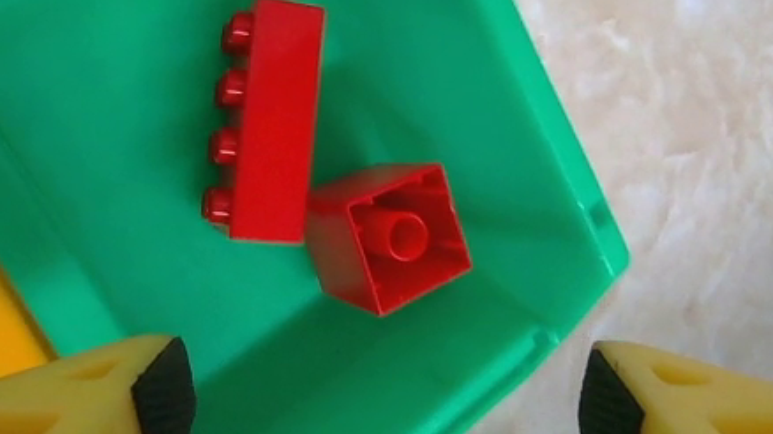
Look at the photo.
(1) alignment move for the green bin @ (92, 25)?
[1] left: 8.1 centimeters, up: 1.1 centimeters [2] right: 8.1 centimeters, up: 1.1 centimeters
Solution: 1
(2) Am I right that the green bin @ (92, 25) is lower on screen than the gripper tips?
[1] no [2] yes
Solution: 1
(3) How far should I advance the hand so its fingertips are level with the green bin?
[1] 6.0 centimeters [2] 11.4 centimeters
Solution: 2
